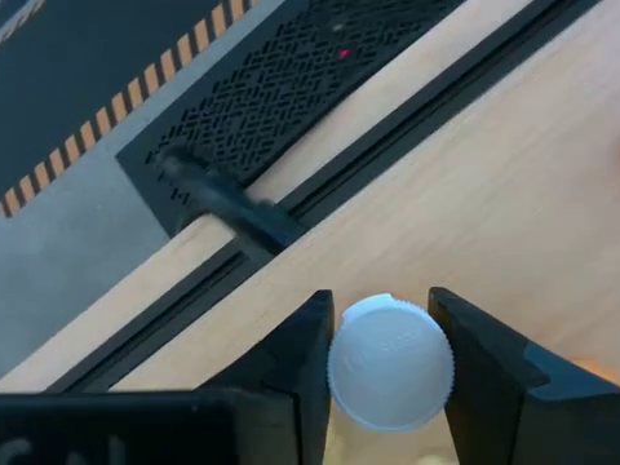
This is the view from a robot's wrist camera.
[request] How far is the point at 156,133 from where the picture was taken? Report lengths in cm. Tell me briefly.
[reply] Somewhere near 56.2 cm.
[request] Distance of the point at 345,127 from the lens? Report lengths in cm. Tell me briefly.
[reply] 20.2 cm from the camera.
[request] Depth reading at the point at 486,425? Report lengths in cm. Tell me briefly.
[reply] 6.5 cm from the camera.
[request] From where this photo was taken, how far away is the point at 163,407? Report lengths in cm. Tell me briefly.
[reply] The camera is 3.6 cm from the point at 163,407.
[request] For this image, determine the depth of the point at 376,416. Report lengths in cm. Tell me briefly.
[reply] Approximately 8.3 cm.
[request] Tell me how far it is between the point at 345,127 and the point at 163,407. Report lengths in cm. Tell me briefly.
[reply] Around 18.1 cm.
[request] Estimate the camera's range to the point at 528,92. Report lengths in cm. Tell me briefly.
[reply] 14.1 cm, roughly.
